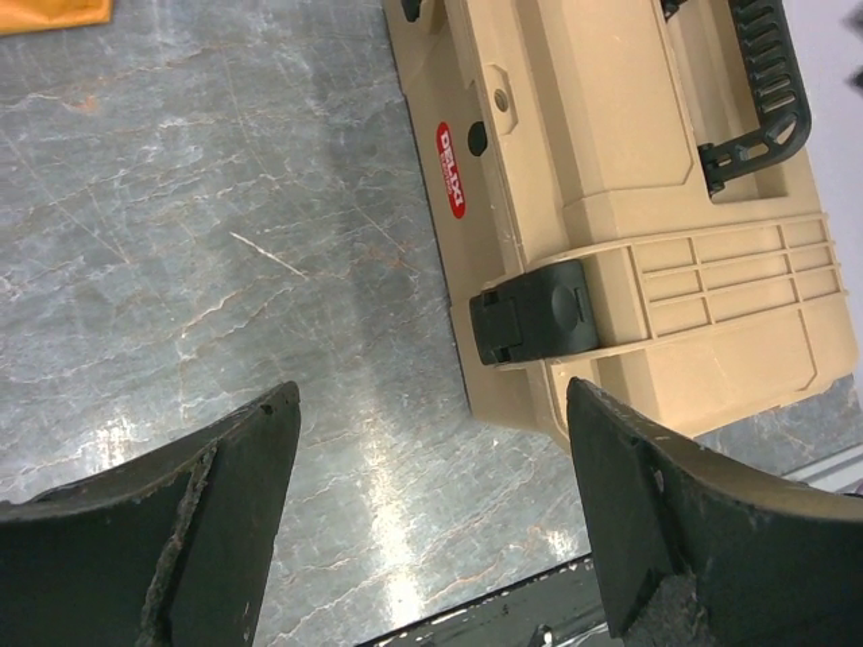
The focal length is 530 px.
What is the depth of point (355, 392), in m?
0.434
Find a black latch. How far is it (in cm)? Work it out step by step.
Location: (531, 312)
Edges: (523, 273), (541, 359)
Apparent span = √((541 − 523)² + (359 − 273)²) = 88 px
True span ≈ 5.0 cm
Depth = focal length × true span ÷ apparent span = 530 × 5.0 ÷ 88 = 30.1 cm
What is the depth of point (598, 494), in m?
0.120
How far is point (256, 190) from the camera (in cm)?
42.5
